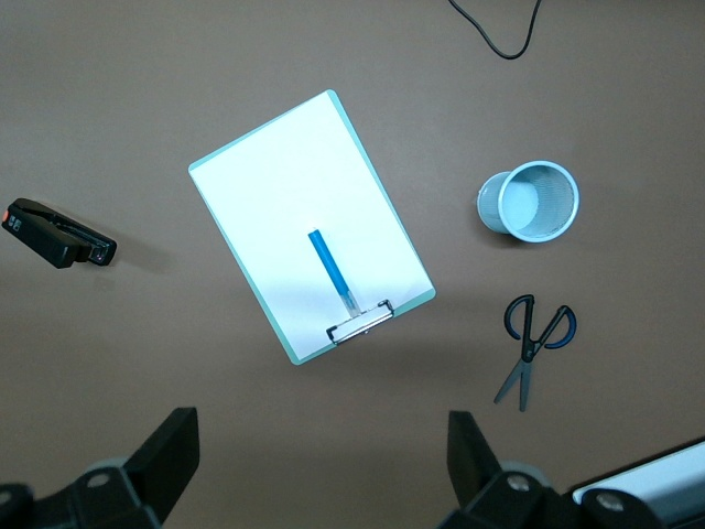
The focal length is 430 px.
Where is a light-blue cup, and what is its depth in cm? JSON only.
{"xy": [530, 203], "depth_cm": 55.5}
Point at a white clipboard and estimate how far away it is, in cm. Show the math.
Pixel: (297, 176)
Edge pixels: (240, 266), (385, 191)
Size in pixels = √((385 - 240)² + (266 - 191)²) = 163 px
Physical size ≈ 22.1 cm
Distance = focal length · physical size / size in pixels = 430 · 22.1 / 163 = 58.3 cm
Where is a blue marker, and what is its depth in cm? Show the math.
Pixel: (348, 300)
Edge pixels: (312, 231), (356, 315)
Size in pixels = √((356 - 312)² + (315 - 231)²) = 95 px
Physical size ≈ 12.8 cm
Distance = focal length · physical size / size in pixels = 430 · 12.8 / 95 = 57.9 cm
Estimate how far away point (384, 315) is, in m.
0.577
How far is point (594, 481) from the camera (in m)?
0.596
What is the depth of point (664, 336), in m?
0.578
